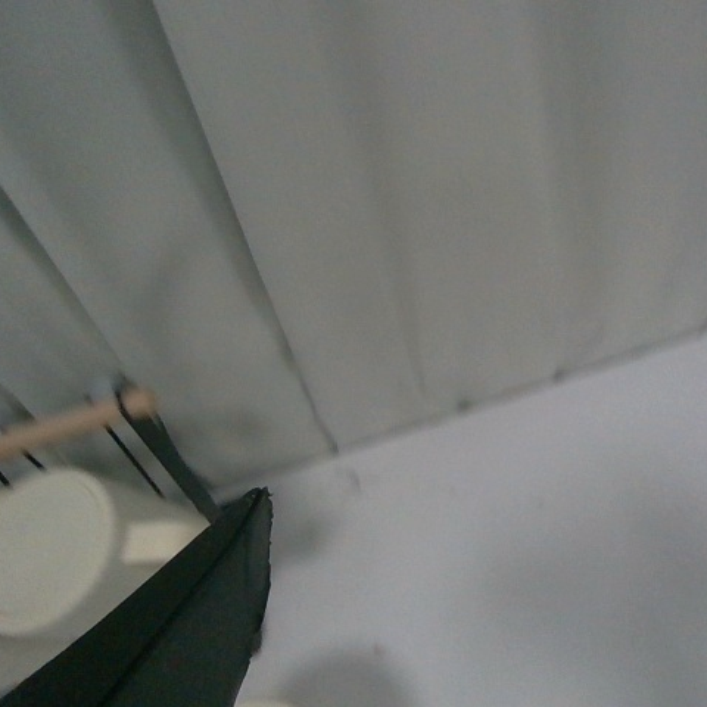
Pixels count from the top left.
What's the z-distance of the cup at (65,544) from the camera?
The range from the camera to the cup at (65,544) is 27.8 centimeters.
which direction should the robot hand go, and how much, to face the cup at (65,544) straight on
To point right at the cup at (65,544), I need to shift 18.7 centimeters left and 14.6 centimeters down.
